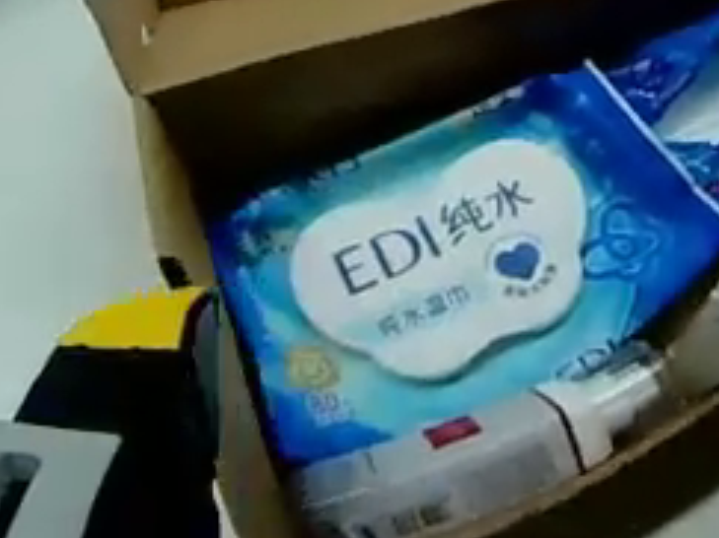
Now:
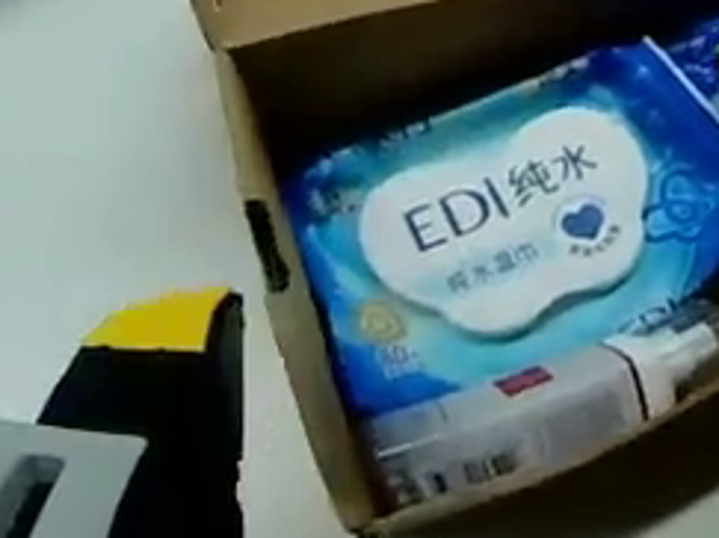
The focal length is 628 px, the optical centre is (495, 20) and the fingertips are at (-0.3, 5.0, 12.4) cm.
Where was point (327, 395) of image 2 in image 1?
[252, 448]
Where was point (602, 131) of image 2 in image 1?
[539, 164]
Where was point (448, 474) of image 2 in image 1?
[376, 527]
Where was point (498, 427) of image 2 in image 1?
[426, 479]
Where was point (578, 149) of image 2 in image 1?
[513, 184]
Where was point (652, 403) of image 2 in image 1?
[587, 453]
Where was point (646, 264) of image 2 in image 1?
[585, 303]
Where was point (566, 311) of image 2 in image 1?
[501, 354]
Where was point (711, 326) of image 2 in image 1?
[650, 369]
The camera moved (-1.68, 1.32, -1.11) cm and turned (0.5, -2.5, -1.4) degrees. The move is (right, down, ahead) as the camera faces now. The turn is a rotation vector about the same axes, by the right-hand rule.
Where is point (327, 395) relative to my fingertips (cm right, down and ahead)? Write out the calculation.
Same point in image 1: (252, 448)
Lens distortion: too large to triangulate
Depth by eye ≈ 13.7 cm
Right of the camera ≈ -4.3 cm
Down from the camera ≈ 9.7 cm
From the fingertips = (right, down, depth) − fingertips = (-4.3, 9.7, 13.7) − (-0.3, 5.0, 12.4) = (-4.0, 4.7, 1.3) cm
Between the fingers? no
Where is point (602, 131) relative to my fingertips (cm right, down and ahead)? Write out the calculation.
Same point in image 1: (539, 164)
Lens distortion: small
Without the rotation = (539, 164) rotated by (-0.5, 2.5, 1.4) degrees = (563, 172)
Disparity in y = 172 − 131 = 41 px
Pixels from centre = 172 − 20 = 152 px
Depth = (focal length × move down − pixels from centre × move ahead) ÷ disparity = (628 × 1.32 − 152 × (-1.11)) ÷ 41 = (828.96 − (-168.72)) ÷ 41 = 997.68 ÷ 41 = 24.3 cm
Right of the camera = (x − centre x) × depth ÷ focal length = (602 − 495) × 24.3 ÷ 628 = 4.1 cm
Down from the camera = (y − centre y) × depth ÷ focal length = (131 − 20) × 24.3 ÷ 628 = 4.3 cm
From the fingertips = (right, down, depth) − fingertips = (4.1, 4.3, 24.3) − (-0.3, 5.0, 12.4) = (4.4, -0.7, 11.9) cm
Between the fingers? no
